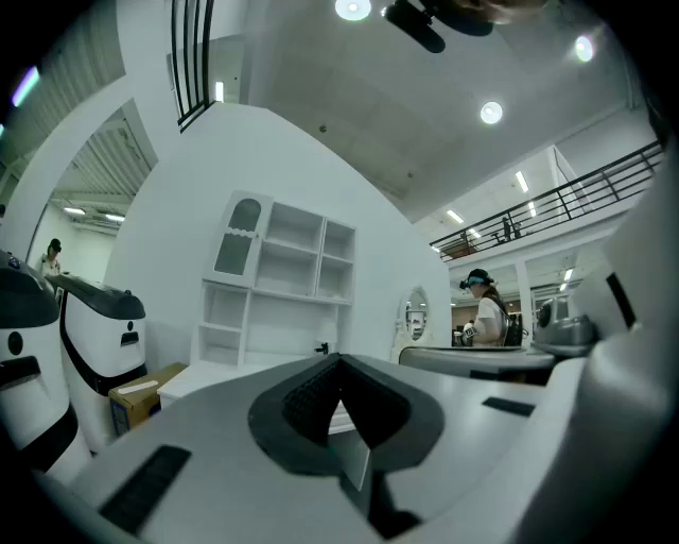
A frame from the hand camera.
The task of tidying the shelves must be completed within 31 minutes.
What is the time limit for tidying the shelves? 31 minutes
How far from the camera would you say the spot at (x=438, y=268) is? Approximately 2.14 metres
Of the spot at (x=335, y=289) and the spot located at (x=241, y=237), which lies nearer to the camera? The spot located at (x=241, y=237)
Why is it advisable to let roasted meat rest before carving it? Resting allows the meat to retain more of its juices when it is carved.
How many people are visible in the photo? Two
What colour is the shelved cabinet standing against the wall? White
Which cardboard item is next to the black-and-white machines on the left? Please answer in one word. Box
